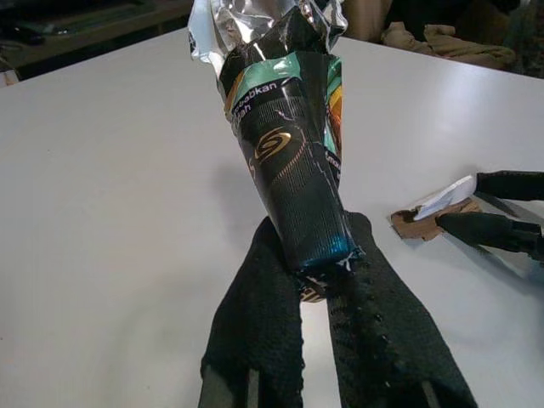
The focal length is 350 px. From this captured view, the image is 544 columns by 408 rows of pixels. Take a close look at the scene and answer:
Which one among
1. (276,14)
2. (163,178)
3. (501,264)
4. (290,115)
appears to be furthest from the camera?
(163,178)

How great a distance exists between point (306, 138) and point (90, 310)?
8.54 inches

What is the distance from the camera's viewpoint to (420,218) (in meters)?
0.310

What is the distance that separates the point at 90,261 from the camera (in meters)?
0.264

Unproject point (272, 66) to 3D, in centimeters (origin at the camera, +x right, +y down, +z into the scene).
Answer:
(-0.1, -3.8, 9.7)

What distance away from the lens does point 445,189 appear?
1.031ft

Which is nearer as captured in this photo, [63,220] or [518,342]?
[518,342]

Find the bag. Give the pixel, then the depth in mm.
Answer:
(288, 170), 83 mm

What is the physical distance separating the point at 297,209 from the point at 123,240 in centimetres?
24.3

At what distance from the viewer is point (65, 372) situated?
0.202m

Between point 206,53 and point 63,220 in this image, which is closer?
point 206,53

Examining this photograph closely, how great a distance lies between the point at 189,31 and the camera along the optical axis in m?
0.122

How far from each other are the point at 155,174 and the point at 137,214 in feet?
0.191

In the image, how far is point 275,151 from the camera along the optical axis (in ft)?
0.287

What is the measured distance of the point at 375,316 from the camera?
0.062 metres

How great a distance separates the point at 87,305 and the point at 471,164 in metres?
0.390

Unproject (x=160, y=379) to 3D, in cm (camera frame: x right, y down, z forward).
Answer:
(-6.7, 10.4, 20.1)

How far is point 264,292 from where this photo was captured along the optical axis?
67mm
